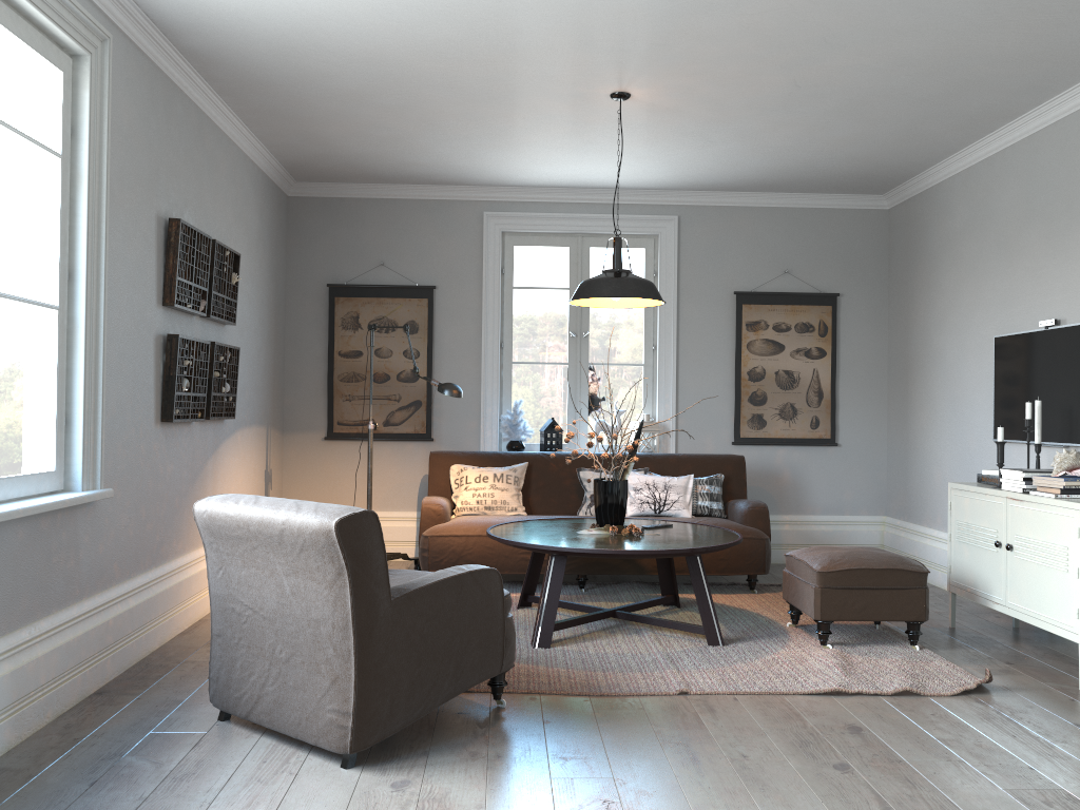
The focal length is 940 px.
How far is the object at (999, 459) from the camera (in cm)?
460.6
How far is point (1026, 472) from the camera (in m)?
4.394
